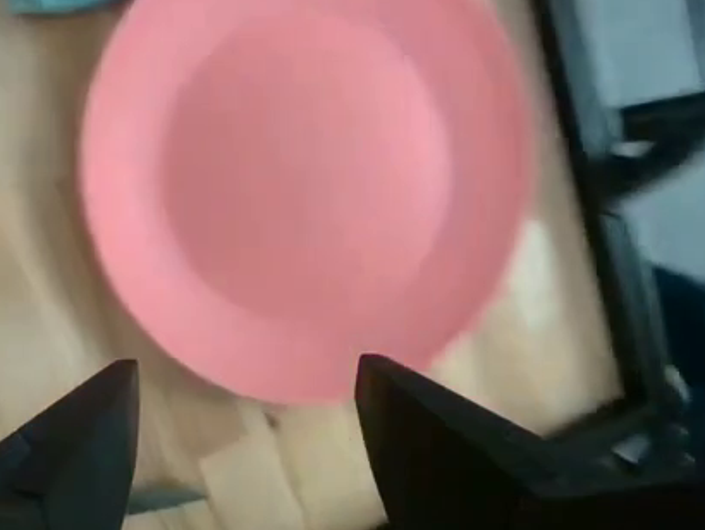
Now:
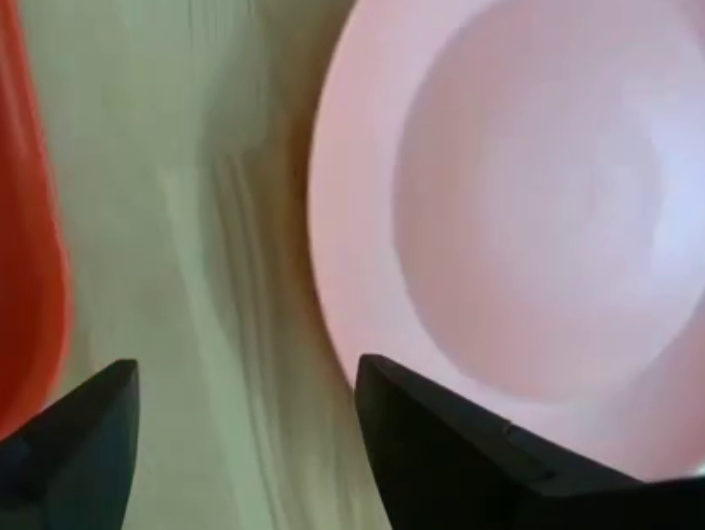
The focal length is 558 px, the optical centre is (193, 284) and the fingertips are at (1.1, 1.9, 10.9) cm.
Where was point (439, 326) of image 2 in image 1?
[228, 287]
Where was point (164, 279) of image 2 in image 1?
[9, 277]
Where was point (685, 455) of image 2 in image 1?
[441, 338]
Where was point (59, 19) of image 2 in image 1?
out of view
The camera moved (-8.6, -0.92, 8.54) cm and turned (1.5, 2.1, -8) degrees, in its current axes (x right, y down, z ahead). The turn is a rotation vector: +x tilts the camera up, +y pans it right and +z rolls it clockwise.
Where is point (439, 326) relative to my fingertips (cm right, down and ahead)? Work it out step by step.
Same point in image 1: (228, 287)
Lens distortion: small
With the camera's turn undone = (228, 287) rotated by (-1.5, -2.1, 8) degrees = (206, 305)
Disparity in x = 206 - 439 = -233 px
Pixels from centre = 206 - 193 = 13 px
Depth = (focal length * move right - pixels from centre * move ahead) / disparity = (558 * (-8.6) - 13 * 8.54) / (-233) = (-4798.8 - 111.02) / (-233) = -4909.82 / (-233) = 21.1 cm
Right of the camera = (x - centre x) * depth / focal length = (439 - 193) * 21.1 / 558 = 9.3 cm
Down from the camera = (y - centre y) * depth / focal length = (326 - 284) * 21.1 / 558 = 1.6 cm
Offset = (right, down, depth) - fingertips = (9.3, 1.6, 21.1) - (1.1, 1.9, 10.9) = (8.2, -0.3, 10.2) cm
Between the fingers? no
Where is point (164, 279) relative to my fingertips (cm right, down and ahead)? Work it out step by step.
Same point in image 1: (9, 277)
Lens distortion: small
With the camera's turn undone = (9, 277) rotated by (-1.5, -2.1, 8) degrees = (-12, 264)
Disparity in x = -12 - 164 = -176 px
Pixels from centre = -12 - 193 = -205 px
Depth = (focal length * move right - pixels from centre * move ahead) / disparity = (558 * (-8.6) - (-205) * 8.54) / (-176) = (-4798.8 - (-1750.7)) / (-176) = -3048.1 / (-176) = 17.3 cm
Right of the camera = (x - centre x) * depth / focal length = (164 - 193) * 17.3 / 558 = -0.9 cm
Down from the camera = (y - centre y) * depth / focal length = (279 - 284) * 17.3 / 558 = -0.2 cm
Offset = (right, down, depth) - fingertips = (-0.9, -0.2, 17.3) - (1.1, 1.9, 10.9) = (-2.0, -2.1, 6.4) cm
Between the fingers? no
